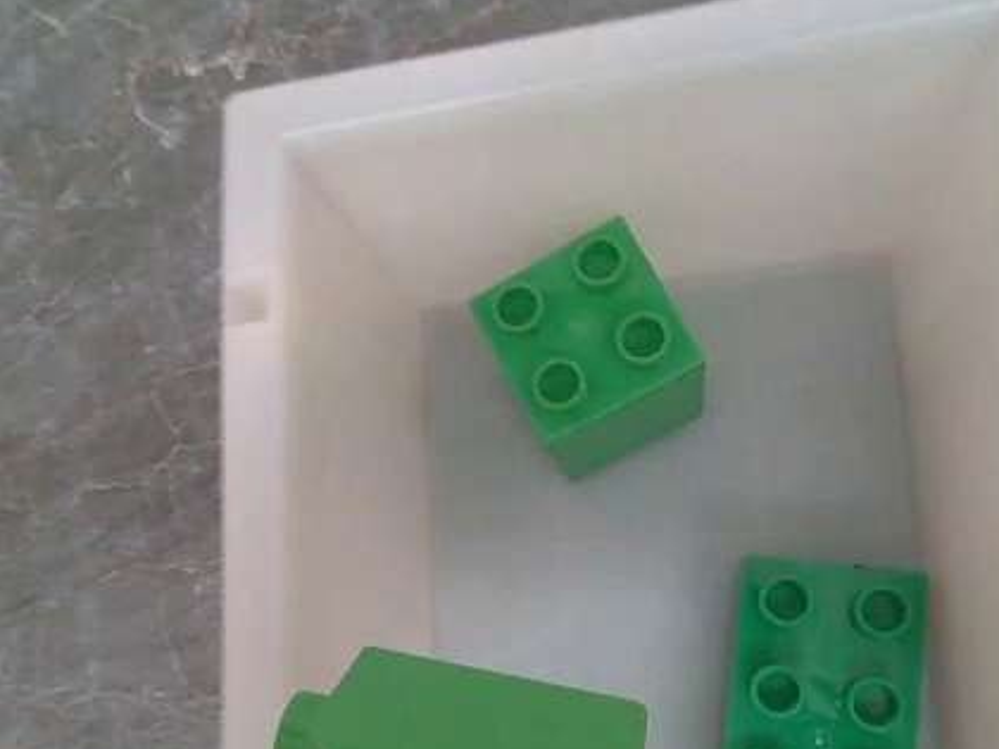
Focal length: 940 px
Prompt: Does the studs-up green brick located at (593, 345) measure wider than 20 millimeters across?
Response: yes

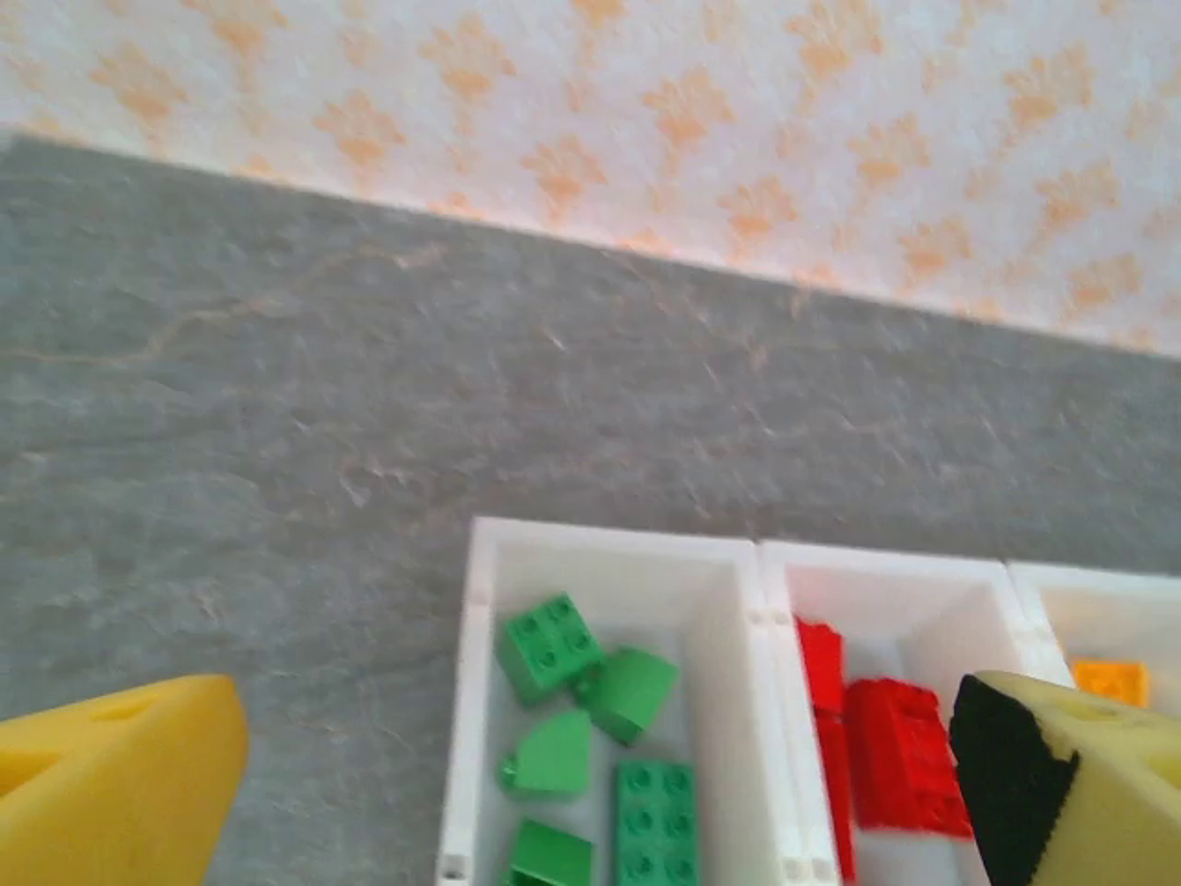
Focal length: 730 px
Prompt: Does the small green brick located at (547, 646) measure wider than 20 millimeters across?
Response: yes

